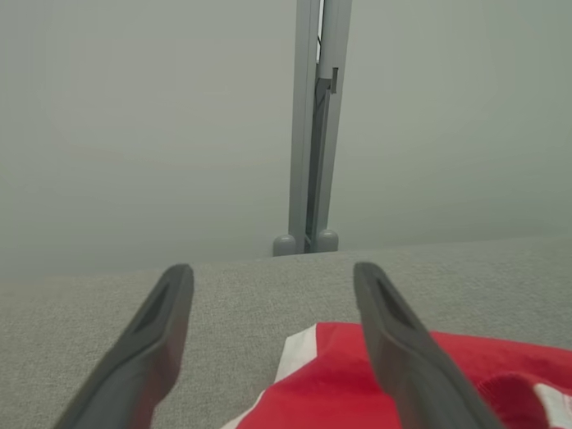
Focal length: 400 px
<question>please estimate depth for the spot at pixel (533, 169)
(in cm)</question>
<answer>Around 71.8 cm.</answer>
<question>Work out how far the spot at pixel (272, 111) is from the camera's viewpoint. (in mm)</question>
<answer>The spot at pixel (272, 111) sits about 598 mm away.</answer>
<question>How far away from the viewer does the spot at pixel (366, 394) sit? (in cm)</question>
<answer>Roughly 18.9 cm from the viewpoint.</answer>
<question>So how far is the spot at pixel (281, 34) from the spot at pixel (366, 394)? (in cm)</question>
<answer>My estimate is 49.6 cm.</answer>
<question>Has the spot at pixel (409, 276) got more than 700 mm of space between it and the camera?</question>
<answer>no</answer>
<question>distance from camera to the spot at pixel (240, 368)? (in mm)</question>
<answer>Estimated at 246 mm.</answer>
